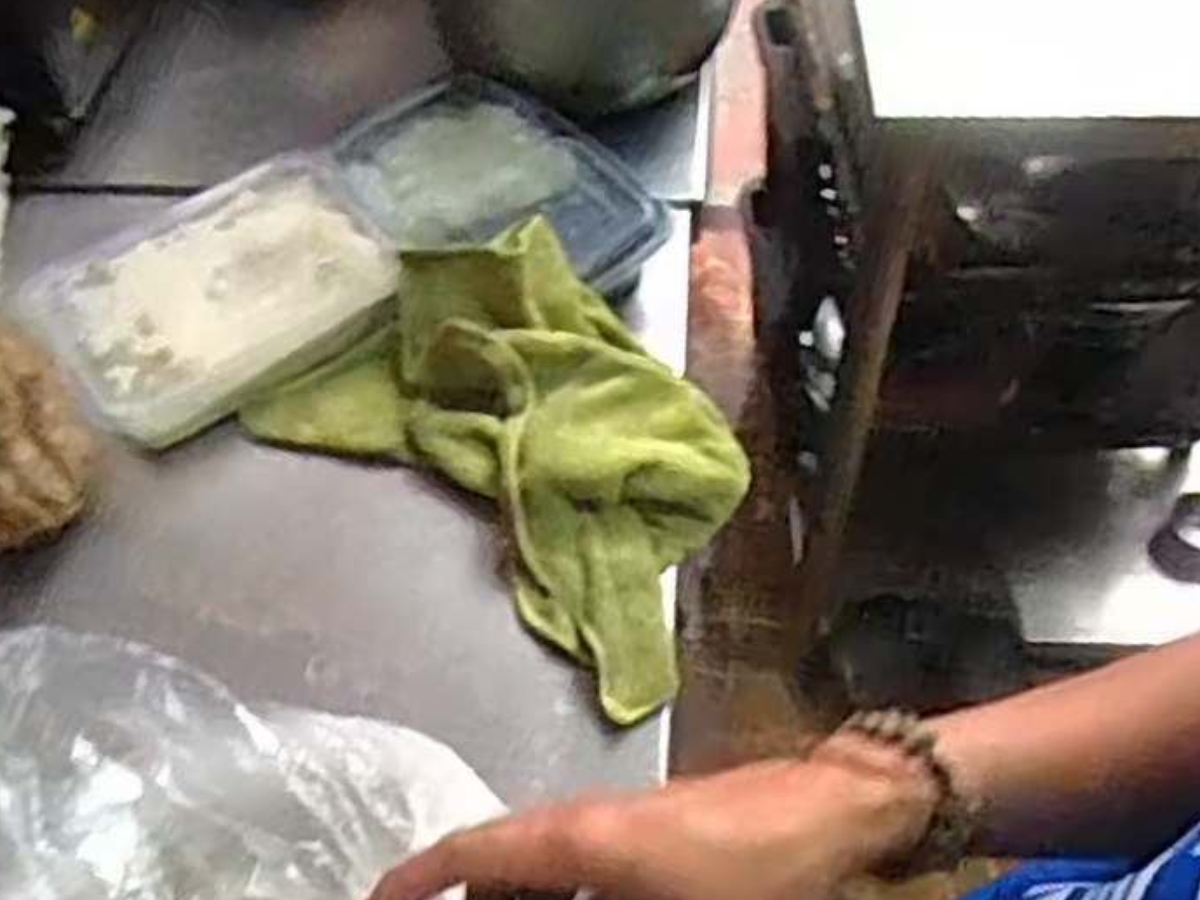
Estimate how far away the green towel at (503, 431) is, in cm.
63.2
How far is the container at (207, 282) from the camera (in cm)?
70.3
